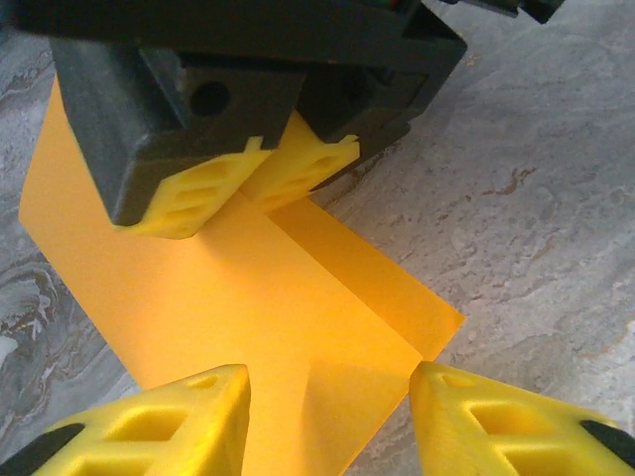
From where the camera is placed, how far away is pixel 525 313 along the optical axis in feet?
0.362

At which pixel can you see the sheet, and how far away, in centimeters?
(248, 298), 10.9 centimeters

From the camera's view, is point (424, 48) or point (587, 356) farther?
point (587, 356)

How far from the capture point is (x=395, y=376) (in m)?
0.088

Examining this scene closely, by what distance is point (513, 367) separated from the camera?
10.9 centimetres

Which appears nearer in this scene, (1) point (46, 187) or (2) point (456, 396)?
(2) point (456, 396)

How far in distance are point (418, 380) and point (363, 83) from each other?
0.200 feet

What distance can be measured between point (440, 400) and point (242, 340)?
0.199 ft

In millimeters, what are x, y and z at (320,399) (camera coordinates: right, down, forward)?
(0, 41, 98)

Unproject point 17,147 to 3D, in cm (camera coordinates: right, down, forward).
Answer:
(-17.1, -5.1, 21.5)

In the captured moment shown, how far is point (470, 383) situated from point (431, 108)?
9.2 cm

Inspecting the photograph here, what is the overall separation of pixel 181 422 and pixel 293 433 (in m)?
0.042

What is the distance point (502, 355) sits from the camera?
0.362 ft

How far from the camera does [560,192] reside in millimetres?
113

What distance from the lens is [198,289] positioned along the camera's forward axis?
0.396 feet

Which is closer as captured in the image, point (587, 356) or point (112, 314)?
point (587, 356)

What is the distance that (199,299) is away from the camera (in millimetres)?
121

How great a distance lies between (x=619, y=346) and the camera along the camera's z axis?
0.331 ft
